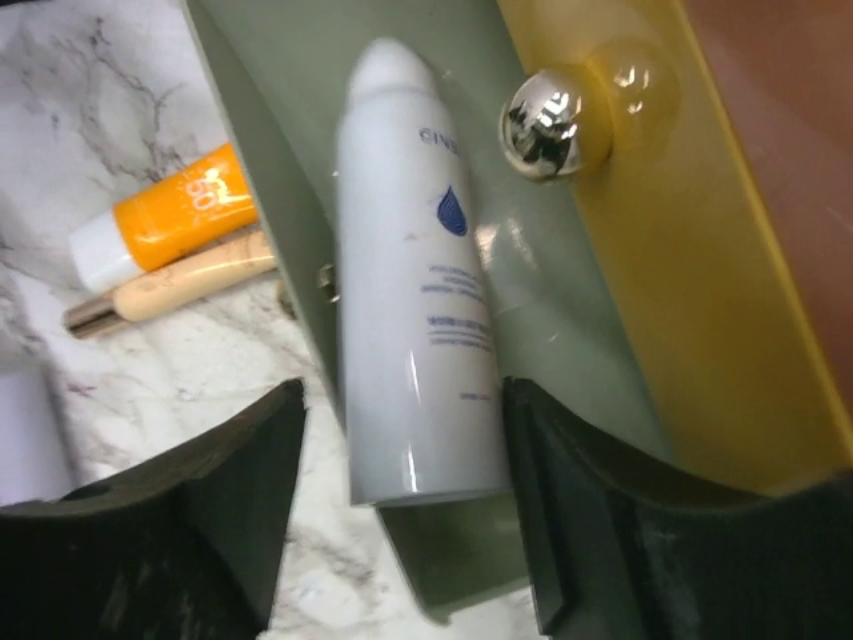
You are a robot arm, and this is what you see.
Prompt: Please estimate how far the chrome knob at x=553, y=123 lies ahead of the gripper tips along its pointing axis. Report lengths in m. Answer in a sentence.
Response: The along-axis distance from the fingertips to the chrome knob at x=553, y=123 works out to 0.008m.

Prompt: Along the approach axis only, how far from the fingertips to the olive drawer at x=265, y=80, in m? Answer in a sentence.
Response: For the fingertips to be even with the olive drawer at x=265, y=80, the arm must advance 0.104m.

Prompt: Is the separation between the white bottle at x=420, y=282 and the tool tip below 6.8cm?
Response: Yes

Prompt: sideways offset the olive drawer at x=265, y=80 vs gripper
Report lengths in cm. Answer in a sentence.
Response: The horizontal offset in the image from the tool tip to the olive drawer at x=265, y=80 is 5.2cm to the left.

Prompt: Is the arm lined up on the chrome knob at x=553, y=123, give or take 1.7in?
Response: No

